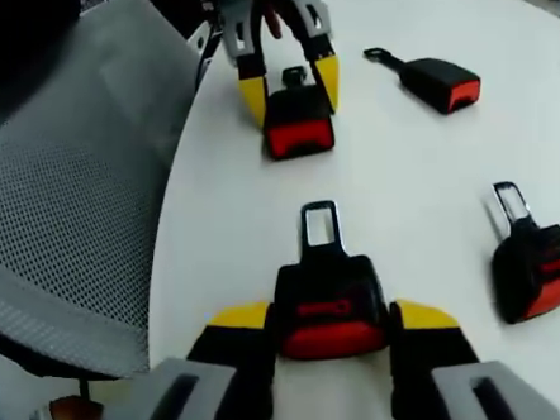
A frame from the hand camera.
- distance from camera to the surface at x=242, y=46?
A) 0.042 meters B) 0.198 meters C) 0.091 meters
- B) 0.198 meters
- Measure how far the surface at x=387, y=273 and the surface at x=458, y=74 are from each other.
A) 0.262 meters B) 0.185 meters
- B) 0.185 meters
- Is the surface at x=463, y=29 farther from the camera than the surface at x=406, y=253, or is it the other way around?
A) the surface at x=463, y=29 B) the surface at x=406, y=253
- A) the surface at x=463, y=29
